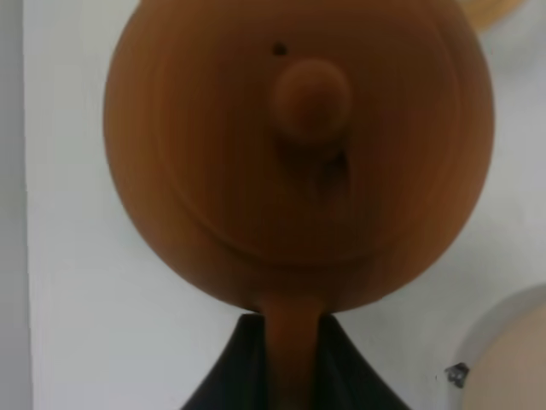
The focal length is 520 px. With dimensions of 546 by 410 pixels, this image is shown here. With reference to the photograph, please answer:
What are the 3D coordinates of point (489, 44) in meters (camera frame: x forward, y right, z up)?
(0.199, 0.082, 0.060)

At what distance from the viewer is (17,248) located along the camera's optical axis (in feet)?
1.312

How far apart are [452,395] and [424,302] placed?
39mm

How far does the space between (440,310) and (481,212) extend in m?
0.045

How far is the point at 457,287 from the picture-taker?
21.5 cm

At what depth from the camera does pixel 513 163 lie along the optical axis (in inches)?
7.83

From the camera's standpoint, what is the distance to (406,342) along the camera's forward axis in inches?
9.09

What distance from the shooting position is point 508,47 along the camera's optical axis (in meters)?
0.196

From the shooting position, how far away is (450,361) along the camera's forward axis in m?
0.220

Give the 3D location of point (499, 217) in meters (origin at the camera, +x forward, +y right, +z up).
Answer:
(0.203, 0.088, -0.006)

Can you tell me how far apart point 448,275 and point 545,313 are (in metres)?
0.038

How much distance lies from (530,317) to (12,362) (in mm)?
359

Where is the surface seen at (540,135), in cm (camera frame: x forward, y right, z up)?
(19.3, 9.9, 2.4)

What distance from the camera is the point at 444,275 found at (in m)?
0.218

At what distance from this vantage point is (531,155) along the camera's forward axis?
195 mm

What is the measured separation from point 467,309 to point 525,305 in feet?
0.074

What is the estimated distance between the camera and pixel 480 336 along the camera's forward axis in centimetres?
21.1

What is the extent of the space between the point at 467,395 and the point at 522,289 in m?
0.051
